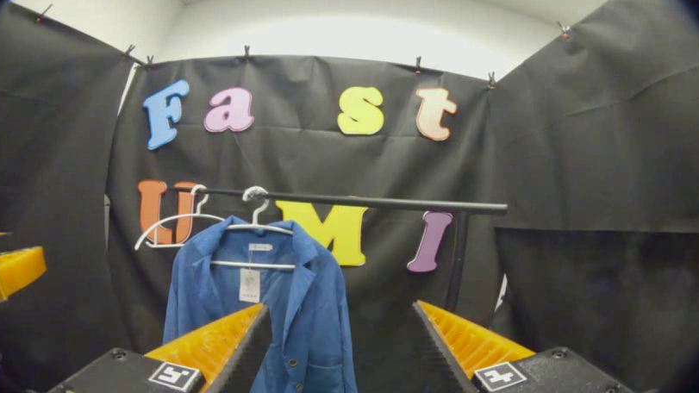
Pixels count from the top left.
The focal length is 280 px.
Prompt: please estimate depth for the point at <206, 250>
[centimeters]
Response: Its depth is about 50.9 centimeters.

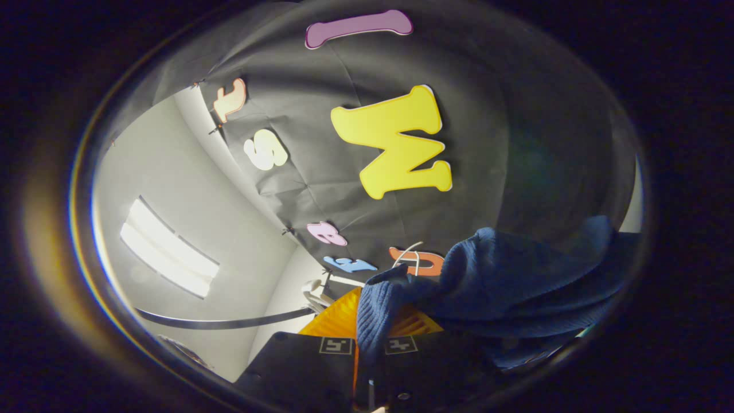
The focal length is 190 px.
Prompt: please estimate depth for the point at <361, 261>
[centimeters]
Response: Its depth is about 103.1 centimeters.

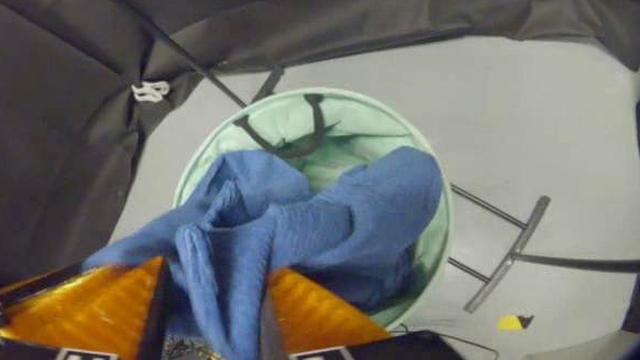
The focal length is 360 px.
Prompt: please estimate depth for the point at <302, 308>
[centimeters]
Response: Its depth is about 12.3 centimeters.

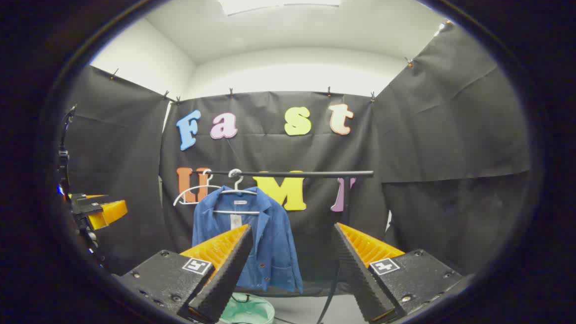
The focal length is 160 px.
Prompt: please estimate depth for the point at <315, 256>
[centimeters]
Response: Its depth is about 100.5 centimeters.

